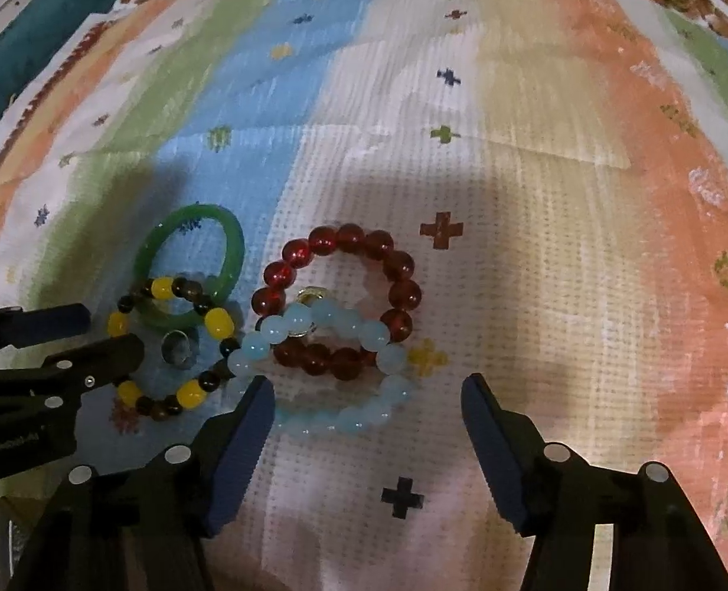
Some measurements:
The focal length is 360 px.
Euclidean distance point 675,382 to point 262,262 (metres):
0.21
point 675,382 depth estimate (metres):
0.12
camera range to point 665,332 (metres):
0.13
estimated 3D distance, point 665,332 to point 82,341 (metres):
0.32
